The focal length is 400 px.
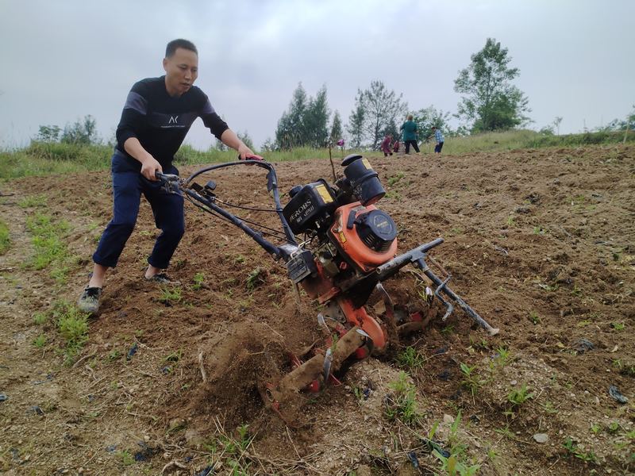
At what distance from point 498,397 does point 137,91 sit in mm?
3229

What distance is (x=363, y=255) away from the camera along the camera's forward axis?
220 cm

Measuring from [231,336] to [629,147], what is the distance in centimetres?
680

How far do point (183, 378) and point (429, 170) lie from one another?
5440 mm

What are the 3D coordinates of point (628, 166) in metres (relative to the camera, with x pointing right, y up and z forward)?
(4.11, 0.95, 5.29)

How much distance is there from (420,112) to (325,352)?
45.4 meters

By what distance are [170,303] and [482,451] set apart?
102 inches

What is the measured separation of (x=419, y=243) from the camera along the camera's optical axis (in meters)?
4.08

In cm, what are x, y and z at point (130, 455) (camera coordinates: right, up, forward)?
(-94, -110, 202)

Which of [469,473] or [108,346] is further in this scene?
[108,346]

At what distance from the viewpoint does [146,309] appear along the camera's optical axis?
3.29 m

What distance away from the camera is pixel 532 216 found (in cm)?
434

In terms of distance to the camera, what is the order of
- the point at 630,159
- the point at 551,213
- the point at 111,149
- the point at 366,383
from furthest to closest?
1. the point at 111,149
2. the point at 630,159
3. the point at 551,213
4. the point at 366,383

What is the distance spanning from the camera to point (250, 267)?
157 inches

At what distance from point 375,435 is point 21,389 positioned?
217cm

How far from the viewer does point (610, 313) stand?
2.70 meters

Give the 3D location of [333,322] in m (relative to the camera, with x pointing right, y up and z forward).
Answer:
(0.10, -0.52, 2.46)

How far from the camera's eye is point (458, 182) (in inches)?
230

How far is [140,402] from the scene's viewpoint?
240 centimetres

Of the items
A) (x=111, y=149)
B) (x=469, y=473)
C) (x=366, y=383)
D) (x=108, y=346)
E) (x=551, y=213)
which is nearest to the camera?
(x=469, y=473)

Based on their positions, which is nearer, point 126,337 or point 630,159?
point 126,337

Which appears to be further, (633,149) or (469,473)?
(633,149)

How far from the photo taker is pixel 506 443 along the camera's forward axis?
2.00 m
